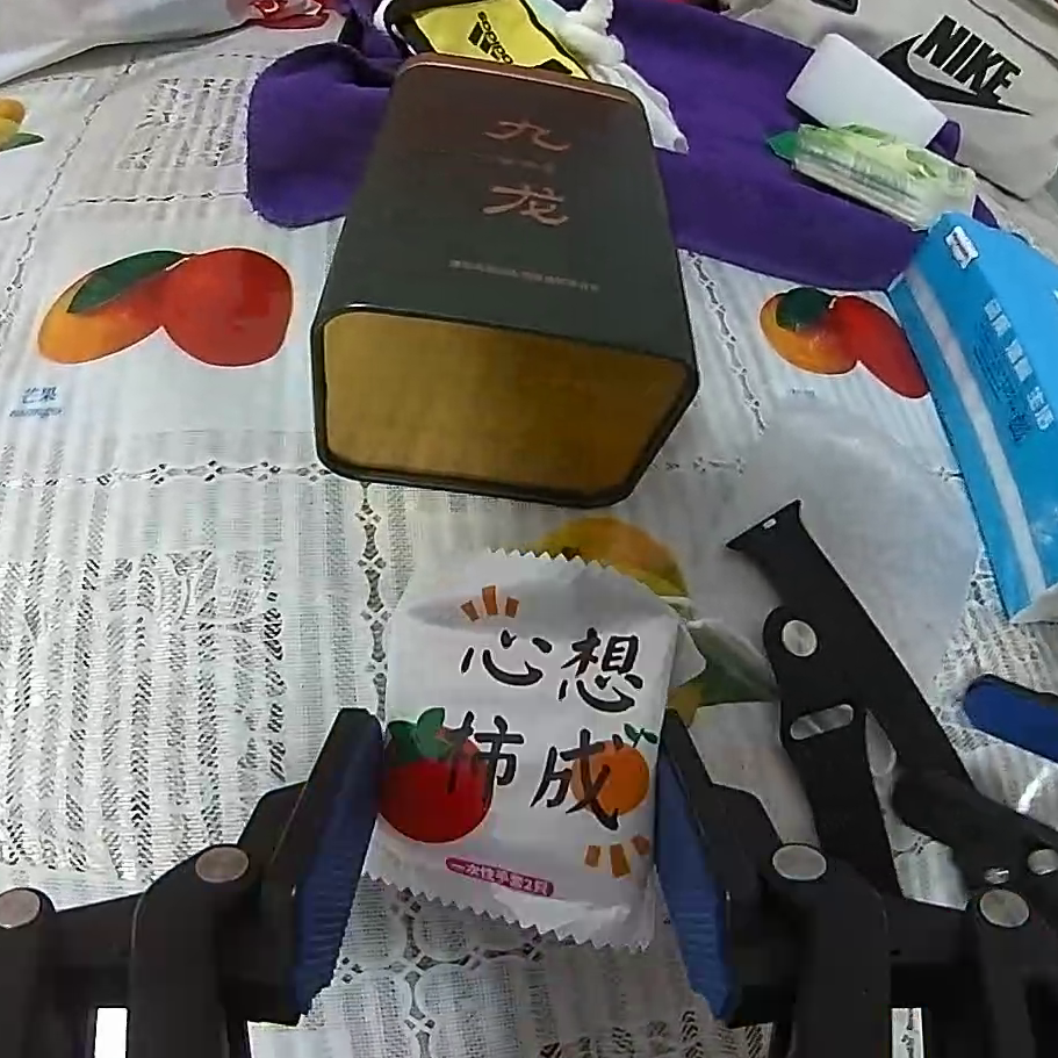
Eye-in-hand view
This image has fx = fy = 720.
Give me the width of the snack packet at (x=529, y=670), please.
44 mm.
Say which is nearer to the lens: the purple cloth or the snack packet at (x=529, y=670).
The snack packet.
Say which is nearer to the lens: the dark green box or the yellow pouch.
The dark green box.
